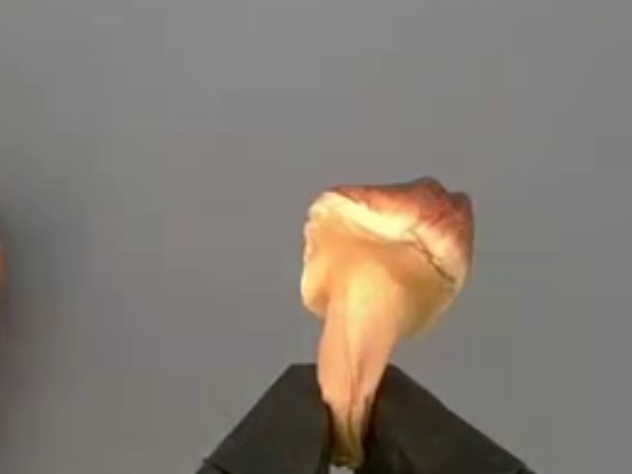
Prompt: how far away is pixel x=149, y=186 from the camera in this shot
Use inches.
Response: around 9.3 inches

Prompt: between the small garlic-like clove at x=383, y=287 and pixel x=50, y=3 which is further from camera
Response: pixel x=50, y=3

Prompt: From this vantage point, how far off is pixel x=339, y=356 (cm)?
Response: around 10.0 centimeters

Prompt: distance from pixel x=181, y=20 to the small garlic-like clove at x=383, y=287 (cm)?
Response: around 15.7 centimeters

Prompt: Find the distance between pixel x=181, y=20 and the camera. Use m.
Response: around 0.236 meters

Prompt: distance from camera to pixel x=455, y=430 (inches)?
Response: around 3.3 inches

